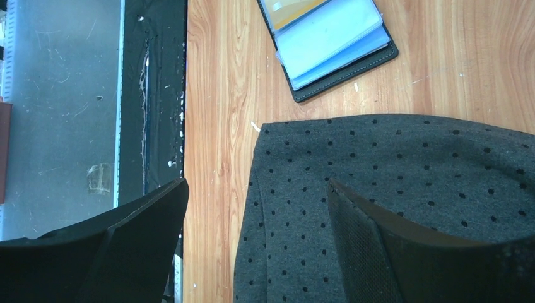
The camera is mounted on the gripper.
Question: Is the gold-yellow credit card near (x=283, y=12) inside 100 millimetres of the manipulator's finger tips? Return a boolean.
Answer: false

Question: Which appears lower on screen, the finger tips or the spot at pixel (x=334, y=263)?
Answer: the spot at pixel (x=334, y=263)

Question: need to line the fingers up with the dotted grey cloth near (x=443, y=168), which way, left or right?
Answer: right

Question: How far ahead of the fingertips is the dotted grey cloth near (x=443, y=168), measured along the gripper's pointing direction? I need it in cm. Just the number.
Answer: 4.8

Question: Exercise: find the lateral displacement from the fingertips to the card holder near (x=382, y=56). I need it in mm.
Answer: right 112

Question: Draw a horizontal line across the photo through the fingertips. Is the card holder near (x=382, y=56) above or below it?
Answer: above

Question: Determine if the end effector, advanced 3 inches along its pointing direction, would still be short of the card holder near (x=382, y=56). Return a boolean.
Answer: true

